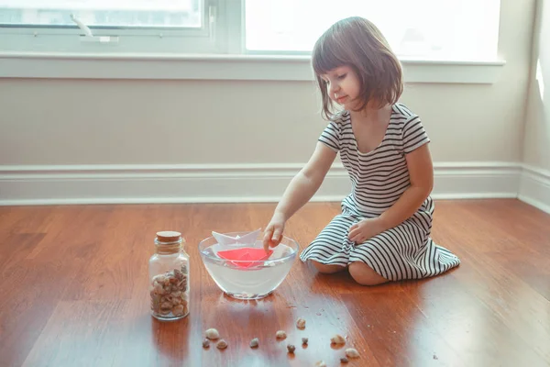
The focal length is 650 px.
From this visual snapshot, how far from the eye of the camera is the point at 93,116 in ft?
7.14

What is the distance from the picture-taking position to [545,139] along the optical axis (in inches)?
86.6

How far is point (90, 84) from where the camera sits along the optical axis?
7.06 ft

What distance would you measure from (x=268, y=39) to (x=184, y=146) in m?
0.47

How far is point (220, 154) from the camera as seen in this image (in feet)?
7.36

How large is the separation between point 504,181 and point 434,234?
63cm

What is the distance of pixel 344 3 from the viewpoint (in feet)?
7.43

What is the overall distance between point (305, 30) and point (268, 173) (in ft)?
1.69

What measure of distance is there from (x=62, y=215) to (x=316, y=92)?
36.2 inches

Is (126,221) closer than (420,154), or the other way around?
(420,154)

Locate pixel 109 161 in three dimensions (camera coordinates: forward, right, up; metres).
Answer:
(2.21, -0.56, 0.08)

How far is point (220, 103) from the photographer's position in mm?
2203

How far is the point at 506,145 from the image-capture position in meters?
2.34

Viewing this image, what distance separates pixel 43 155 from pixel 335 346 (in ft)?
4.67

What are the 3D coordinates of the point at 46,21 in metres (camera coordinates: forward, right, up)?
(2.19, -0.77, 0.55)

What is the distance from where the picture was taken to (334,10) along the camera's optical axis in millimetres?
2264

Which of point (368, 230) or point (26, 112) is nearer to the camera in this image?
point (368, 230)

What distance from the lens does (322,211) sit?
2.13 meters

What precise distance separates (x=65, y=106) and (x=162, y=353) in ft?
4.21

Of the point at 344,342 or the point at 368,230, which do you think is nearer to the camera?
the point at 344,342

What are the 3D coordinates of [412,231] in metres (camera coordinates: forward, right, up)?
(1.54, 0.32, -0.11)

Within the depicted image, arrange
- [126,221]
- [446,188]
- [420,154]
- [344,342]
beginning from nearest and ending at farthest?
[344,342], [420,154], [126,221], [446,188]

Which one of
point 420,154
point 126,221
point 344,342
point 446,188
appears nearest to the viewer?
point 344,342
